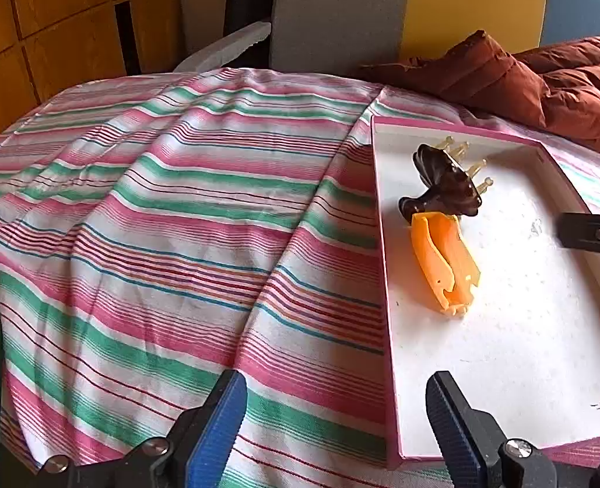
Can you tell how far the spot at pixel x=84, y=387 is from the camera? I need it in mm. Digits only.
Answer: 174
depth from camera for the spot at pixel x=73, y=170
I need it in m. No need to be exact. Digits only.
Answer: 0.36
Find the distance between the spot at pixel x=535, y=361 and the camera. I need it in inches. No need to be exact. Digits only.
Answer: 7
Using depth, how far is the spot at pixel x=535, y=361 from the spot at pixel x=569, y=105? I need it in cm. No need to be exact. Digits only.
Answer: 40
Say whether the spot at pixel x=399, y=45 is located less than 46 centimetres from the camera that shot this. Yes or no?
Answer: No
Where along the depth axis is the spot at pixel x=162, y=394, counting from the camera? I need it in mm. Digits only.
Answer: 174
